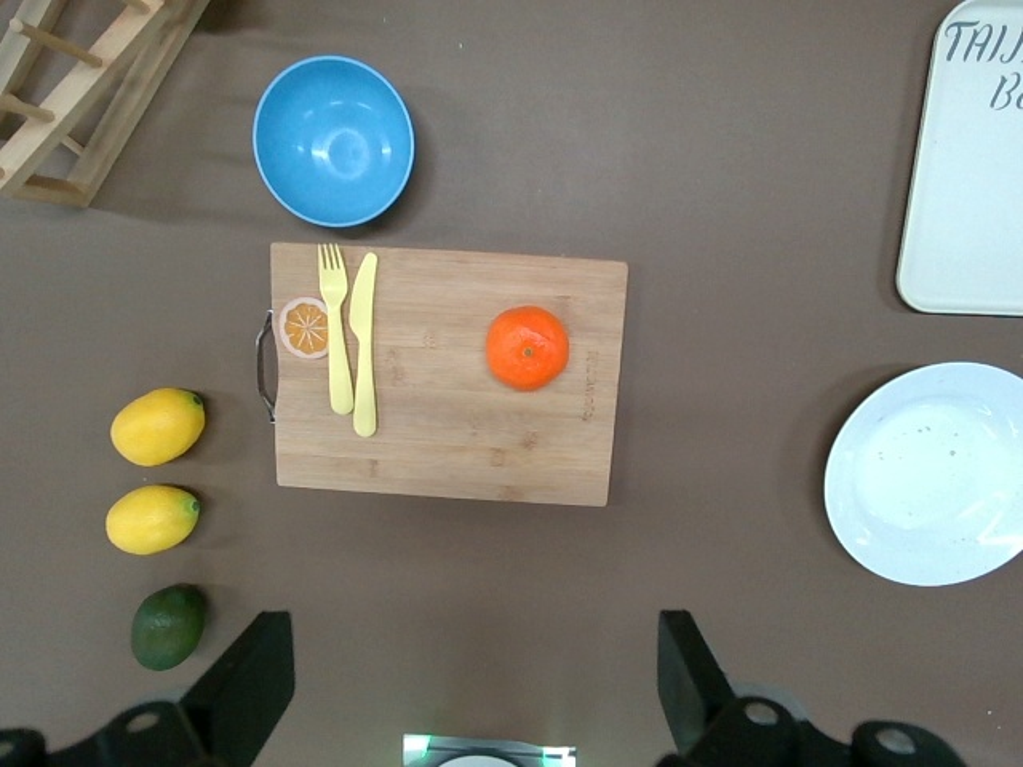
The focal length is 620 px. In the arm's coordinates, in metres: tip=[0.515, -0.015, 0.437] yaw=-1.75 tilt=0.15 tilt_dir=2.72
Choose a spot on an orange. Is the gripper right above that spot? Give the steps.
Orange: at (528, 339)
Going straight down, the gripper lands at: (519, 359)
Gap right in the image ≈ 0.007 m
Gap up in the image ≈ 0.017 m
Image right, in the arm's axes = (cos(yaw), sin(yaw)) = (cos(-1.75), sin(-1.75)) = (-0.178, -0.984)
Image up, in the arm's axes = (-sin(yaw), cos(yaw)) = (0.984, -0.178)
Move = gap right × image right + gap up × image up = 0.007 × (-0.178, -0.984) + 0.017 × (0.984, -0.178) = (0.015, -0.010) m
New position = tip + move = (0.515, -0.015) + (0.015, -0.010) = (0.530, -0.025) m
Length of the move = √(0.015² + (-0.010)²) = 0.018 m
Lined up (within 0.02 m)? 0.018 < 0.02, so yes
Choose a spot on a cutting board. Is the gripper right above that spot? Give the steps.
Cutting board: at (459, 435)
Going straight down, the gripper lands at: (519, 359)
Gap right in the image ≈ -0.063 m
Gap up in the image ≈ -0.086 m
Image right, in the arm's axes = (cos(yaw), sin(yaw)) = (cos(-1.75), sin(-1.75)) = (-0.178, -0.984)
Image up, in the arm's axes = (-sin(yaw), cos(yaw)) = (0.984, -0.178)
Move = gap right × image right + gap up × image up = -0.063 × (-0.178, -0.984) + (-0.086) × (0.984, -0.178) = (-0.073, 0.077) m
New position = tip + move = (0.515, -0.015) + (-0.073, 0.077) = (0.442, 0.062) m
Length of the move = √((-0.073)² + 0.077²) = 0.106 m
Lined up (within 0.02 m)? 0.106 ≥ 0.02, so no
